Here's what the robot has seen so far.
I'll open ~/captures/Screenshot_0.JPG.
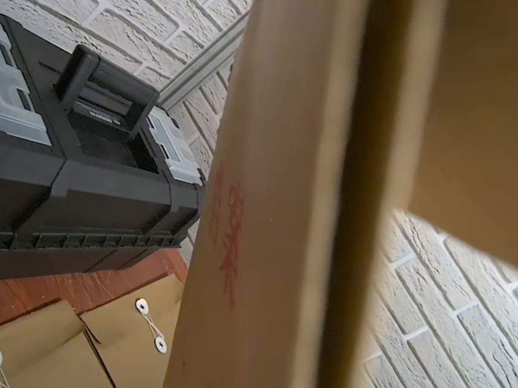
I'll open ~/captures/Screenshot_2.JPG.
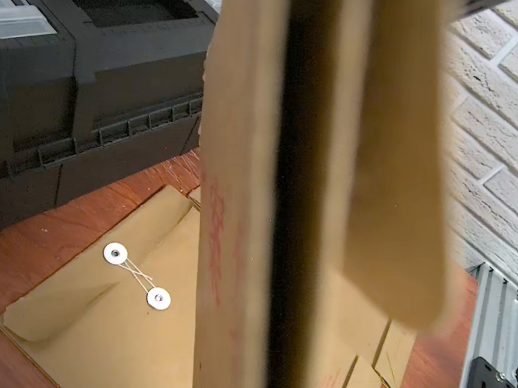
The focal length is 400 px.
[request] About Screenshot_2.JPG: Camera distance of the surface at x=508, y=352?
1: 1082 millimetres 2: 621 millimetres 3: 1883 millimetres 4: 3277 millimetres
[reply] 2: 621 millimetres
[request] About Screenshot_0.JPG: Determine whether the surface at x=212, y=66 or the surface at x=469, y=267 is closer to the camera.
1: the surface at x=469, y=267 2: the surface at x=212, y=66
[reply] 1: the surface at x=469, y=267
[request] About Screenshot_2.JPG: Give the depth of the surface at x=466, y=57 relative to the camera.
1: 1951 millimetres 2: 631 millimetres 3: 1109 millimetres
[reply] 2: 631 millimetres
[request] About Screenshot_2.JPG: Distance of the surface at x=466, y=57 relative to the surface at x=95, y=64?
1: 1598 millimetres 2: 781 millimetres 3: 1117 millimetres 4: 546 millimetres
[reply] 4: 546 millimetres
